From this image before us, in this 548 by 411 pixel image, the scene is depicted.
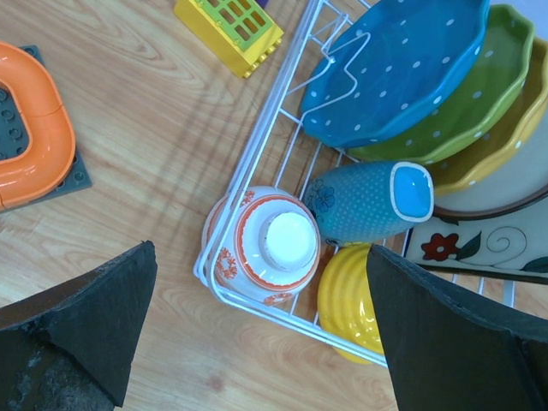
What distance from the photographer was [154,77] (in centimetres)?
35.9

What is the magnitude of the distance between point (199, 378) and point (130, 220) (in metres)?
0.154

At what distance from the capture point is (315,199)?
36.4 centimetres

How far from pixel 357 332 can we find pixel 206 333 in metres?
0.141

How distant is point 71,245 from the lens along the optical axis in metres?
0.300

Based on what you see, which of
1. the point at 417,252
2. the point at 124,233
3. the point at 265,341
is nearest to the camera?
the point at 124,233

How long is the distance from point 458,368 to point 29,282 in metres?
0.307

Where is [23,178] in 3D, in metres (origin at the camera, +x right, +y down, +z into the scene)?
(-0.191, -0.021, 0.274)

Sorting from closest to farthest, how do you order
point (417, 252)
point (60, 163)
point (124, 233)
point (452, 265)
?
1. point (60, 163)
2. point (124, 233)
3. point (452, 265)
4. point (417, 252)

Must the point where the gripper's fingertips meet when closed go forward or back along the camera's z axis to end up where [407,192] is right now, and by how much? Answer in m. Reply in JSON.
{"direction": "forward", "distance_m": 0.155}

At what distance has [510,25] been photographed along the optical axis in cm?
33.2

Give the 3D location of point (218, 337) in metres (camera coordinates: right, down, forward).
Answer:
(-0.052, 0.124, 0.343)

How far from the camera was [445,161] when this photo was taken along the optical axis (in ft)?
1.153

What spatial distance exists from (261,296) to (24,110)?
0.783 feet

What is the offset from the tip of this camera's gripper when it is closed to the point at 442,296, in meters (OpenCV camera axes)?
(0.048, 0.004, -0.055)

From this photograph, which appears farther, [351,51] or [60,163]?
[351,51]

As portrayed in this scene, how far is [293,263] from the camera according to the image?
0.971ft

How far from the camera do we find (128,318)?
0.384 ft

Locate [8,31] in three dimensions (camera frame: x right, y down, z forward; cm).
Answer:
(-22.5, -14.8, 30.6)

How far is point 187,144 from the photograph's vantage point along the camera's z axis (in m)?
0.363

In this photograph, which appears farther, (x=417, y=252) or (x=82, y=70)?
(x=417, y=252)

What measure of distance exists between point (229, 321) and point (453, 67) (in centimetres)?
28.7

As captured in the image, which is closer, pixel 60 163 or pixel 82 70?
pixel 60 163

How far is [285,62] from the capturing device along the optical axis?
40.5 cm

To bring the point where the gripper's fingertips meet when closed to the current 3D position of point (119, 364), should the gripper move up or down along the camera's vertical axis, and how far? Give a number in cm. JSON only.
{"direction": "down", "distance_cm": 2.9}

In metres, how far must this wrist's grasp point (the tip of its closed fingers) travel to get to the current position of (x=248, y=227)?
0.149
